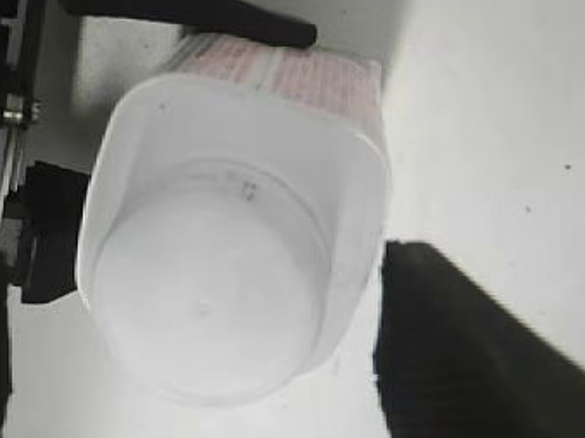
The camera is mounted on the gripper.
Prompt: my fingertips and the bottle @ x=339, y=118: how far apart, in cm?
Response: 5.3 centimeters

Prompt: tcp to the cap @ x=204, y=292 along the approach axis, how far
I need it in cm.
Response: 1.2 centimeters

